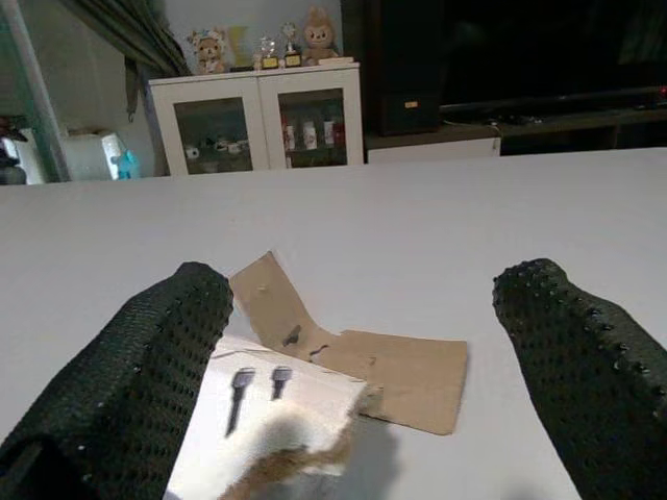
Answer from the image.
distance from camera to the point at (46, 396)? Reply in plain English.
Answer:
Its depth is about 0.062 m.
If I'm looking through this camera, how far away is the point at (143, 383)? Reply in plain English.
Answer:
It's about 0.063 m away.
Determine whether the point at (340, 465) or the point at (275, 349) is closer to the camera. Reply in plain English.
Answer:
I'd say the point at (340, 465).
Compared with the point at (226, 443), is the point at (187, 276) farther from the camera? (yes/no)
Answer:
No
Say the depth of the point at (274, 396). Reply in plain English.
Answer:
Roughly 0.154 m.
